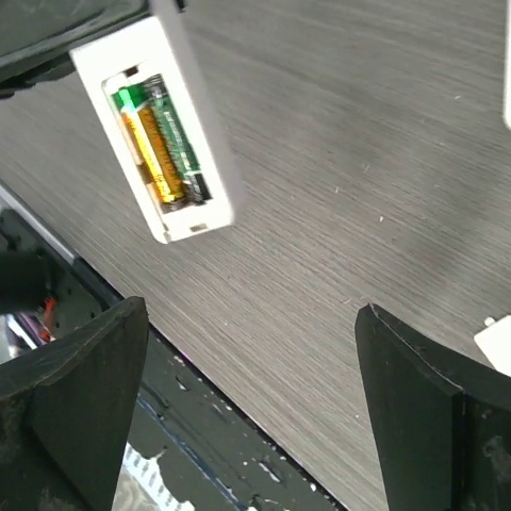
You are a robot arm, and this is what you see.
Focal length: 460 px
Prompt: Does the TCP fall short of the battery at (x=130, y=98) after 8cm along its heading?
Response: No.

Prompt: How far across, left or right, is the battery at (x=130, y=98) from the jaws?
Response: Left 4.1cm.

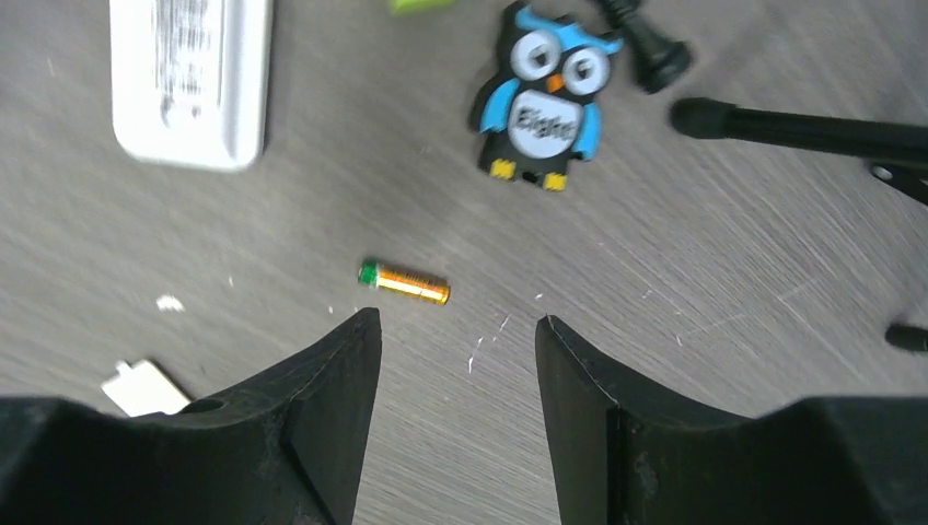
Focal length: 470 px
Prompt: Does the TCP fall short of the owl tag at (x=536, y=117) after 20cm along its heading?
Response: No.

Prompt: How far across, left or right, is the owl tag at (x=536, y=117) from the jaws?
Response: Right 3.2cm.

